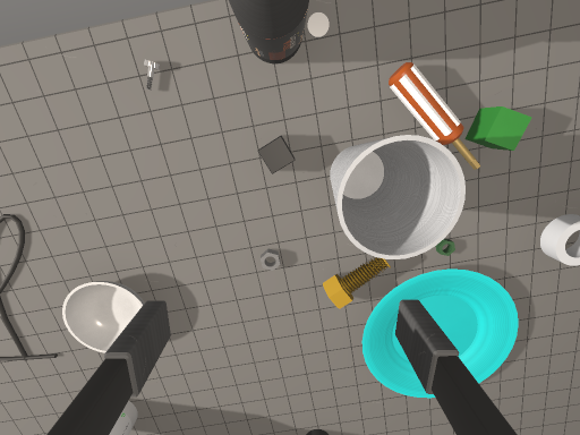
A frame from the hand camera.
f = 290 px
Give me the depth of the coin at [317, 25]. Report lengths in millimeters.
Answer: Roughly 246 millimeters from the viewpoint.
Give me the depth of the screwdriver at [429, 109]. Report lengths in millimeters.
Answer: Roughly 245 millimeters from the viewpoint.
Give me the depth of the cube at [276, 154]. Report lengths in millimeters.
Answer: Roughly 255 millimeters from the viewpoint.
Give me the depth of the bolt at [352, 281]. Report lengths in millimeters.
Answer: Roughly 297 millimeters from the viewpoint.
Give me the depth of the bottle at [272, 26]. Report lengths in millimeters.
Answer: Roughly 167 millimeters from the viewpoint.
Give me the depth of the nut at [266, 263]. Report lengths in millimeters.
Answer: Roughly 309 millimeters from the viewpoint.
